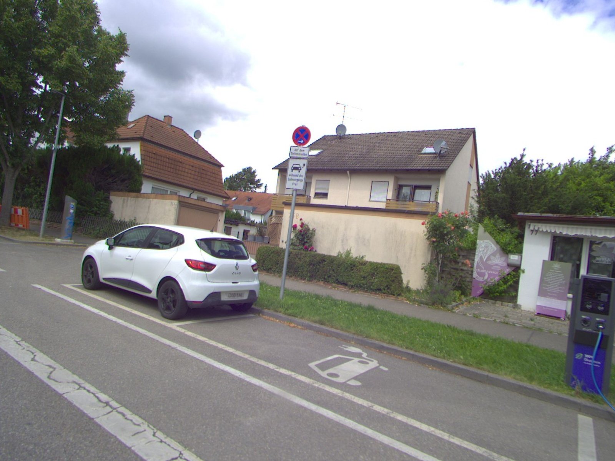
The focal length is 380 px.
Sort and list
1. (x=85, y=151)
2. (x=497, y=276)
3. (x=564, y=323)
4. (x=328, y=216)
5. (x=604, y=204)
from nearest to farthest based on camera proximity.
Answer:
(x=564, y=323) → (x=497, y=276) → (x=328, y=216) → (x=604, y=204) → (x=85, y=151)

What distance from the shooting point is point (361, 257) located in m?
12.6

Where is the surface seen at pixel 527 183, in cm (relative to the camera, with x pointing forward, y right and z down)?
(1763, 1035, -211)

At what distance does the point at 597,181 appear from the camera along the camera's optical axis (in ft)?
57.5

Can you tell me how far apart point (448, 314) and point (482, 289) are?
10.8 feet

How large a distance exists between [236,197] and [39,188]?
50.1 metres

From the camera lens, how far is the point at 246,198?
72497 mm

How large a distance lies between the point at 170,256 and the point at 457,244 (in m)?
9.40

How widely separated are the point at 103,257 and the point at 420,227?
28.2 ft

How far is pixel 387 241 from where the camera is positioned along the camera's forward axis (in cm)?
1220

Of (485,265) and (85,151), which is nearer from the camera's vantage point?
(485,265)

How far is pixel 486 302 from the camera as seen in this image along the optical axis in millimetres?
11299

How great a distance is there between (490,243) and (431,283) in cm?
247

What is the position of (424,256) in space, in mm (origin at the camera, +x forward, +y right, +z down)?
(11507, 3594, 781)

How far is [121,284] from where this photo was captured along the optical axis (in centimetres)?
688

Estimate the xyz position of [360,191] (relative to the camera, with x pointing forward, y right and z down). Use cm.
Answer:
(2472, 345, -247)

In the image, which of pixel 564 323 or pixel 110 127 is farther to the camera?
pixel 110 127

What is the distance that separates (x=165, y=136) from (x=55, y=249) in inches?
773

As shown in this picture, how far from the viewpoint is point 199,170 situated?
107 feet

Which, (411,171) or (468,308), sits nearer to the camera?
(468,308)

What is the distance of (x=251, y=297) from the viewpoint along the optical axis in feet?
21.9

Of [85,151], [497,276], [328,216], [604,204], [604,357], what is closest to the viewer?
[604,357]

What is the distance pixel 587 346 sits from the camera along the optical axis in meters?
4.64
